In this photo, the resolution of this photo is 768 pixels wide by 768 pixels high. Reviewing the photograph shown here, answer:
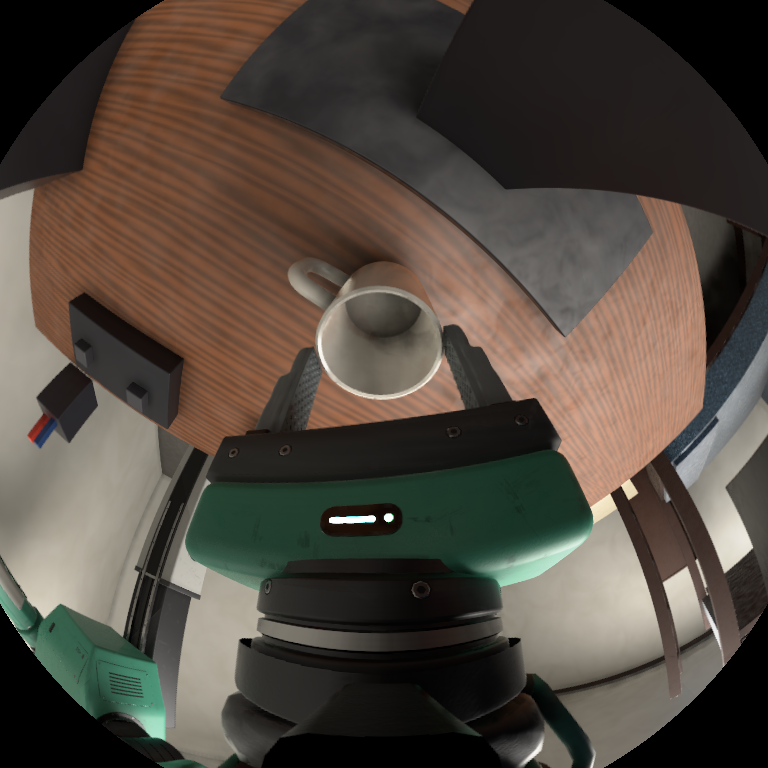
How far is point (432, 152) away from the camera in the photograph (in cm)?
14.1

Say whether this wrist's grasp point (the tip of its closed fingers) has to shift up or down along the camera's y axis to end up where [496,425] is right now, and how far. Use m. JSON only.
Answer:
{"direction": "down", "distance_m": 0.033}

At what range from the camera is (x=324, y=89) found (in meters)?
0.104

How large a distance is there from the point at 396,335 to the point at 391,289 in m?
0.104

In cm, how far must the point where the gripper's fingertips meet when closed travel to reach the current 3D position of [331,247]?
11.3

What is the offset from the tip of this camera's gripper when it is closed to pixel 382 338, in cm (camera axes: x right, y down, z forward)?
(0.1, -1.9, 7.2)

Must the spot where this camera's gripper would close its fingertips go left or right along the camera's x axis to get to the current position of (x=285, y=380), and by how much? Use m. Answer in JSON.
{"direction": "left", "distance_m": 0.049}

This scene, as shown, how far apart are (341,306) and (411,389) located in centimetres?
8.9

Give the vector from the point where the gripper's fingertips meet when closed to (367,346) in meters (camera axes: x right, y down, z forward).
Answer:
(-0.011, -0.010, 0.056)

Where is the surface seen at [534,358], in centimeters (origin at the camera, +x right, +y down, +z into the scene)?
(17.5, -3.0, 27.6)

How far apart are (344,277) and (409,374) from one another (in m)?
0.088

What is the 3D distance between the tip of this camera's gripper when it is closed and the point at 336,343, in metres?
0.038

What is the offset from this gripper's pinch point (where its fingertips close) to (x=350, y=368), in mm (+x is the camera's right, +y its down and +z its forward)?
(-21, 11, 22)

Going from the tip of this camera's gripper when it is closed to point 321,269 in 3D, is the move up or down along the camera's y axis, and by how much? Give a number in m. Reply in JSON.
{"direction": "up", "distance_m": 0.062}

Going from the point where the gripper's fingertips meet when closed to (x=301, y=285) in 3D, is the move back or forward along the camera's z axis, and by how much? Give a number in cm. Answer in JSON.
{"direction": "back", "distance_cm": 2.2}

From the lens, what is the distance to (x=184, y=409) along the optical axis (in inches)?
12.49

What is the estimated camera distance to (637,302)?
0.729ft

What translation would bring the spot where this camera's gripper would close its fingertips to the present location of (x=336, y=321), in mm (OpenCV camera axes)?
(-32, -24, 26)

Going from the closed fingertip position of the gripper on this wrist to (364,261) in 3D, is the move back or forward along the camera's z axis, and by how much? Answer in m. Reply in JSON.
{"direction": "forward", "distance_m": 0.051}

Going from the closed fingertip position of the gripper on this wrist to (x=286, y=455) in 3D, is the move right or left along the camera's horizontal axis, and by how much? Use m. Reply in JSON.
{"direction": "left", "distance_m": 0.027}
